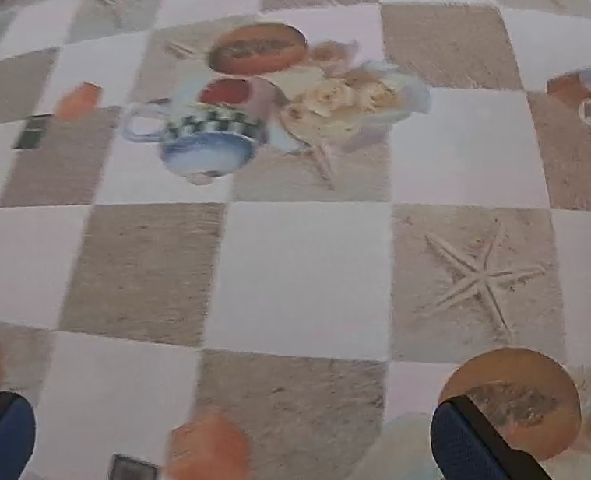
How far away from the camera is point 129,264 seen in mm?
191

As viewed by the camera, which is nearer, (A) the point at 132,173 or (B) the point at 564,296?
(B) the point at 564,296

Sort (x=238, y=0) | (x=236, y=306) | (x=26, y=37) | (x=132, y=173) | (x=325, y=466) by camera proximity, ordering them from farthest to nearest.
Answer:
(x=26, y=37) > (x=238, y=0) > (x=132, y=173) > (x=236, y=306) > (x=325, y=466)

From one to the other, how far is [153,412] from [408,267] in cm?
10.8

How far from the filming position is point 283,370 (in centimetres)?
16.2

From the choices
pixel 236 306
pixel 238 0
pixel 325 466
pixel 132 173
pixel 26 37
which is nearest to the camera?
pixel 325 466

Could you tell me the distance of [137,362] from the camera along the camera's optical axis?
6.73 inches

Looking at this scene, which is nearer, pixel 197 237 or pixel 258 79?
pixel 197 237

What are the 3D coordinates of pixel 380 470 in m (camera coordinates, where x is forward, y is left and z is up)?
(0.141, -0.029, -0.074)

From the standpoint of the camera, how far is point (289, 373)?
0.531ft

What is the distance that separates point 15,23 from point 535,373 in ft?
1.297

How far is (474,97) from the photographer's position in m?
0.202

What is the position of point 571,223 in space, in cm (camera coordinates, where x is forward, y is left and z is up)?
(17.0, -11.2, 0.7)

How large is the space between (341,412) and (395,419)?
0.018 meters

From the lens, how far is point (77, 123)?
23.7 centimetres

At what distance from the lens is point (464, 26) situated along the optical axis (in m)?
0.221

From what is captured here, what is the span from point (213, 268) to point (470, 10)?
191 millimetres

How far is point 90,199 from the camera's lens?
0.211 meters

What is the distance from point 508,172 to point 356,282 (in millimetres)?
80

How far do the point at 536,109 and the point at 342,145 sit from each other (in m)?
0.093

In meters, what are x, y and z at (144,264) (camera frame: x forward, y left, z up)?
(0.191, 0.062, -0.010)

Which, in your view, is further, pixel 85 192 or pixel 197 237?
pixel 85 192

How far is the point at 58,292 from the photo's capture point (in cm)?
19.1
